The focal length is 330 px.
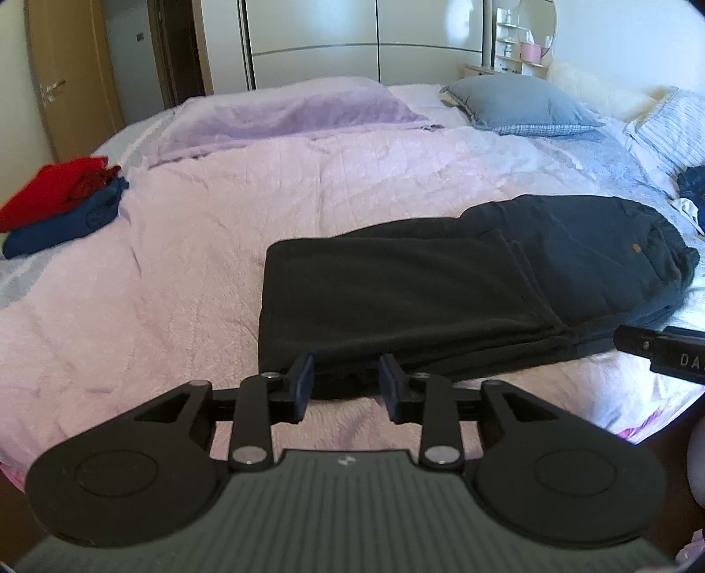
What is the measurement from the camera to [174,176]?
625mm

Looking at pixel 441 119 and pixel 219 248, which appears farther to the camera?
pixel 441 119

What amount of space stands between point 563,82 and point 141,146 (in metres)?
1.84

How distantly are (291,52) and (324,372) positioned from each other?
7.499 ft

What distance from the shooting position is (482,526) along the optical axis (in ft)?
0.13

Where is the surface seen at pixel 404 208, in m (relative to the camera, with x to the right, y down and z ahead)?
(0.083, -0.111, 0.478)

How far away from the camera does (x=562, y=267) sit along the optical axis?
0.31m

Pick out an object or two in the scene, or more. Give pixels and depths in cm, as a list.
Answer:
- pale pink quilted bedspread [186, 246]: 39.4 cm
- grey-blue pillow [520, 102]: 75.9 cm

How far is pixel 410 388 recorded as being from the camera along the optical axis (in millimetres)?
103

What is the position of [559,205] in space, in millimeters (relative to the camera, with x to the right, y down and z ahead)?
(287, -106, 370)

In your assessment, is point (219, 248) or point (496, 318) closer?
point (496, 318)

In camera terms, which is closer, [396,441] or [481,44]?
[396,441]

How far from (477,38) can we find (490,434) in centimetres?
271.9

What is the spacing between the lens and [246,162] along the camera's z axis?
0.64 metres

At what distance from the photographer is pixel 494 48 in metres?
1.75

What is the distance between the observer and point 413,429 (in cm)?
21.8

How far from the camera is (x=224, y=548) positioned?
3.6 centimetres

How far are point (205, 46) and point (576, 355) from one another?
96.45 inches
